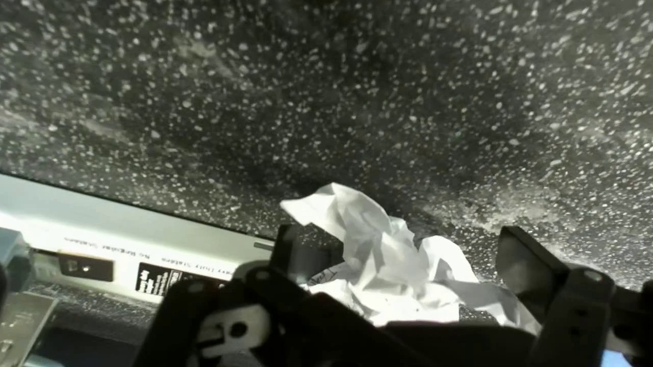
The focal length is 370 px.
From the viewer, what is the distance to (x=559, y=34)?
118 millimetres

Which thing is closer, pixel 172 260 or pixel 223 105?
pixel 223 105

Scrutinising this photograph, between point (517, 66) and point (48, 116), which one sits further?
point (48, 116)

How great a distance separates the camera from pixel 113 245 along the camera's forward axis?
19.3cm

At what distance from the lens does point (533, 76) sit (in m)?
0.130

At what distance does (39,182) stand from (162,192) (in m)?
0.061

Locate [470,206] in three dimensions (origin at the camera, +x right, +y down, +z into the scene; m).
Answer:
(0.071, 0.010, 0.187)

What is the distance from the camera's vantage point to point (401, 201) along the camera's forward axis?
7.33 inches

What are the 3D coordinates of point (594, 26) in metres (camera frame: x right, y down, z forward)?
(0.082, -0.049, 0.116)

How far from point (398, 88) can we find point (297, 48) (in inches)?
1.51

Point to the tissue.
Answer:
[390, 264]

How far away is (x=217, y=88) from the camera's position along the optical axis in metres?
0.139

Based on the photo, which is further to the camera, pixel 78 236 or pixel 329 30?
pixel 78 236

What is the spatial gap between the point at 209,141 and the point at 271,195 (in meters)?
0.043

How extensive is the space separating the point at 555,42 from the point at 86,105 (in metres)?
0.171

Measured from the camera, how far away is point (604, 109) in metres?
0.140

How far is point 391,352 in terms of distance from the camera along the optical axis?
0.255 ft

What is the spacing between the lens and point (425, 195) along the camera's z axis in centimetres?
18.2
